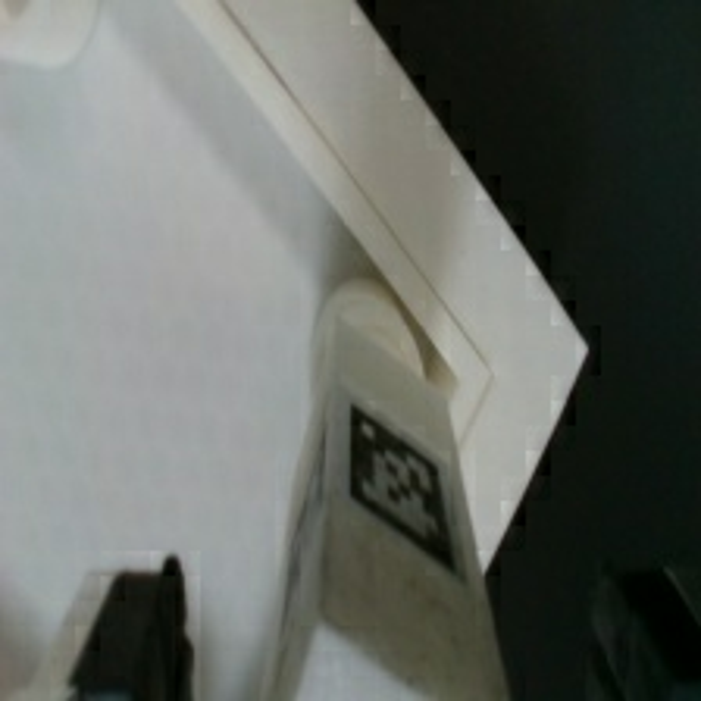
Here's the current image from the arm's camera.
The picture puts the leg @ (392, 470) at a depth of 0.097 m.
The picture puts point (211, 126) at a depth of 0.152 m.
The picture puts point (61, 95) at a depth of 0.147 m.
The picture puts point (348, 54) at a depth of 0.128 m.
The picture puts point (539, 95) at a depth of 0.162 m.
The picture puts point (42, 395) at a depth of 0.157 m.
